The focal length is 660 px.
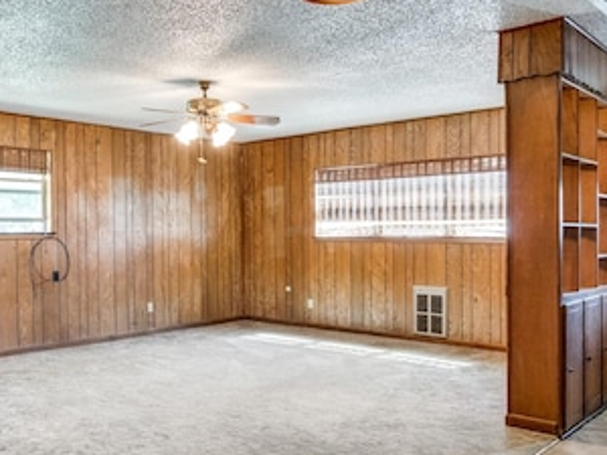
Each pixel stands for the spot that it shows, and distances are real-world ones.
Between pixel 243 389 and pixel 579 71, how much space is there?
3.12 metres

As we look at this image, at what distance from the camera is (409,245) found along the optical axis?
300 inches

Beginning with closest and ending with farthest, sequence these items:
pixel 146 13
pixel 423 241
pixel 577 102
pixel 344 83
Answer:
pixel 146 13 < pixel 577 102 < pixel 344 83 < pixel 423 241

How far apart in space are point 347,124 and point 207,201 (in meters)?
2.05

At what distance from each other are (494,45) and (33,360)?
15.5 feet

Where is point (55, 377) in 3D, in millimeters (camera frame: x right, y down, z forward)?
(-2081, 1257, 5280)

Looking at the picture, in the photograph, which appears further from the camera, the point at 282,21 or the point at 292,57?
the point at 292,57

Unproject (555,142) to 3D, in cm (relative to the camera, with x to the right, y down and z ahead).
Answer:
(142, -48, 401)

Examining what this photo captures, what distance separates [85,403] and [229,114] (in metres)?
2.47

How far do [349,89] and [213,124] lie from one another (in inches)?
52.4

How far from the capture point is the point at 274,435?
3.85m

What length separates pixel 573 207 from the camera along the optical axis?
436cm

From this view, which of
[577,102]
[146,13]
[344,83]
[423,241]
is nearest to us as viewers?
[146,13]

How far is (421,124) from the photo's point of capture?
24.7 feet

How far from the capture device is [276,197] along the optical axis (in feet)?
28.6

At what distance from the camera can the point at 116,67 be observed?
15.5 ft

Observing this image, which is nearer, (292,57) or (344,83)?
(292,57)

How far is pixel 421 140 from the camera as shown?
7.53 meters

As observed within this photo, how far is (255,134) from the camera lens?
824 centimetres

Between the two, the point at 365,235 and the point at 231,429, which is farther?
the point at 365,235

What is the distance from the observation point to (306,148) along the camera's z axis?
332 inches

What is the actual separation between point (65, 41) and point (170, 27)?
28.8 inches

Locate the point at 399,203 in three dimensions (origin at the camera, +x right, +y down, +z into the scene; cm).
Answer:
(105, -26, 769)
